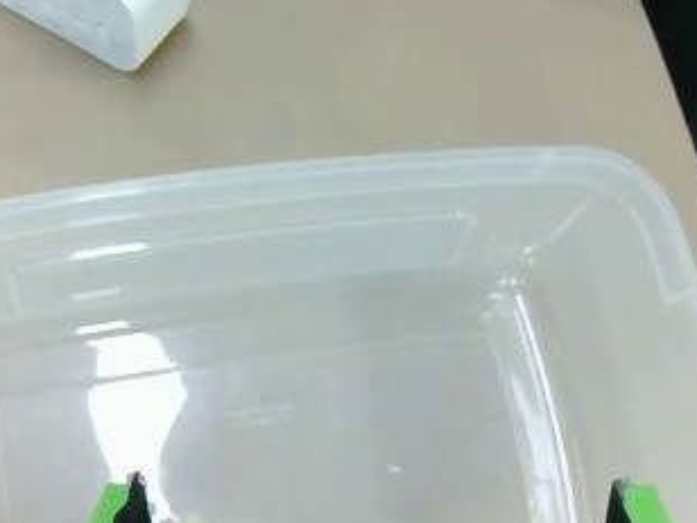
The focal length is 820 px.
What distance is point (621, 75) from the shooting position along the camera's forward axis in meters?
0.459

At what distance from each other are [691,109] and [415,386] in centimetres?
54.0

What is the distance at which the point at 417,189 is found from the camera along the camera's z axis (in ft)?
1.007

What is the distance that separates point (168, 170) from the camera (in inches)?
15.25

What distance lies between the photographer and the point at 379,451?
0.364 meters

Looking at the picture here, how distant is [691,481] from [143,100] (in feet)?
1.007

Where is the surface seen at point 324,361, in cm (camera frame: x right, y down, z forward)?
(-1.1, 4.5, 37.2)

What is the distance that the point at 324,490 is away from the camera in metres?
0.354

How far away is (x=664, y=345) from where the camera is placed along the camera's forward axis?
1.032ft

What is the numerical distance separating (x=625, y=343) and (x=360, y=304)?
4.78 inches

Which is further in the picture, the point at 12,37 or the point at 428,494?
the point at 12,37

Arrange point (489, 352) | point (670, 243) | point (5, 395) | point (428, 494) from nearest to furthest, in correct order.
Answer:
point (670, 243), point (5, 395), point (428, 494), point (489, 352)

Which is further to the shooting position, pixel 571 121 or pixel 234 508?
pixel 571 121

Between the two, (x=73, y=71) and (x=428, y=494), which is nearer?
(x=428, y=494)

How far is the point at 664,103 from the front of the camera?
45.9 centimetres

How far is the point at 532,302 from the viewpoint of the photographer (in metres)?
0.394

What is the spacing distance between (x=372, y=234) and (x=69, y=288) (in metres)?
0.126

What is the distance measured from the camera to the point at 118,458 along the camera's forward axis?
341 millimetres

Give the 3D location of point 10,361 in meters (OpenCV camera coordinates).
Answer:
(-0.150, 0.044, 0.343)

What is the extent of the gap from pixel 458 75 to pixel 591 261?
0.141 m

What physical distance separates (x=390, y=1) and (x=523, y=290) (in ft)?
0.583

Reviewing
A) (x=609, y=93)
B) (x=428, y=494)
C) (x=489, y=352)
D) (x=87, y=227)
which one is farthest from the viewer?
(x=609, y=93)

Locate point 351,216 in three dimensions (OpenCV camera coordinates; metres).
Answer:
(0.001, -0.018, 0.318)
